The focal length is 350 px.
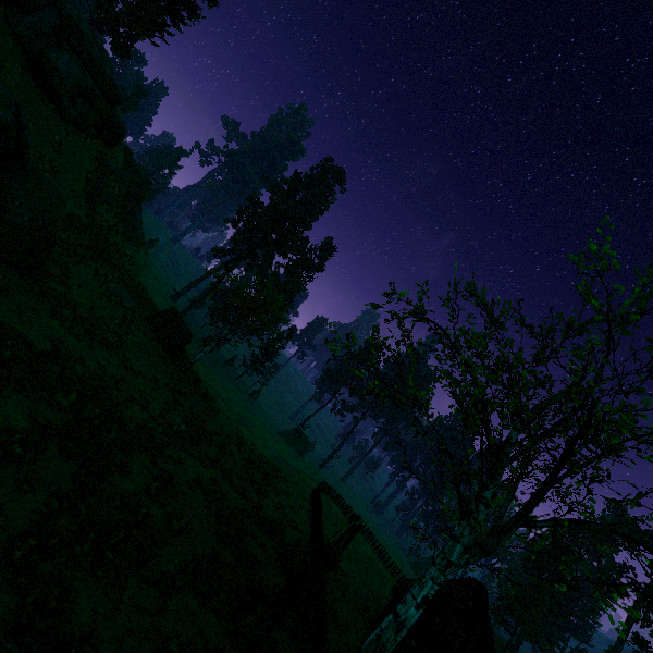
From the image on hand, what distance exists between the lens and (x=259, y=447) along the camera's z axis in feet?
130

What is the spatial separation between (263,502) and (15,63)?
28856mm

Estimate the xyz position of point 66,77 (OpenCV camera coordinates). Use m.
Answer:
(-15.33, -14.69, 20.69)

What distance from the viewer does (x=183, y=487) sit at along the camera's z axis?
14746 mm

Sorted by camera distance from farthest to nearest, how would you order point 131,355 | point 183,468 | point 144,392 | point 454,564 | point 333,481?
point 333,481 > point 131,355 > point 144,392 > point 183,468 > point 454,564

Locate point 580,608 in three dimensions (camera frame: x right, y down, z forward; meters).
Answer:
(52.82, 58.71, 72.11)

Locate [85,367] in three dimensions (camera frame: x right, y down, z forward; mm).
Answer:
(-10615, 1801, 15571)

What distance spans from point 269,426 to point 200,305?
29.5 m

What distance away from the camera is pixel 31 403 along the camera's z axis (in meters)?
10.7

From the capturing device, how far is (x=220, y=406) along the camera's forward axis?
38.4 meters

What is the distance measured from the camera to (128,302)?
24.2m

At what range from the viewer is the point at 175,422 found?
1986 centimetres

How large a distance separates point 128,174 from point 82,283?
18427 millimetres

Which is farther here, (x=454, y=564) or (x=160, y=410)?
(x=160, y=410)

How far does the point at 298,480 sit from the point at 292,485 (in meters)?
4.11

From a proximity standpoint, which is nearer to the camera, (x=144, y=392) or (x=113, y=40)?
(x=144, y=392)

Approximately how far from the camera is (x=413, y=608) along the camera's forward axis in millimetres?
10400

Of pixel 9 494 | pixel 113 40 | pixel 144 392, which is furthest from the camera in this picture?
pixel 113 40

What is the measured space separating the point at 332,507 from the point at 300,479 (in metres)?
4.91

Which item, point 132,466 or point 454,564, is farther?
point 132,466

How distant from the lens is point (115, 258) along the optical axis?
92.8 ft

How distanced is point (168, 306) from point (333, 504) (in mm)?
36841

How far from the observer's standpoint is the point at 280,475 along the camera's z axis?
3459cm
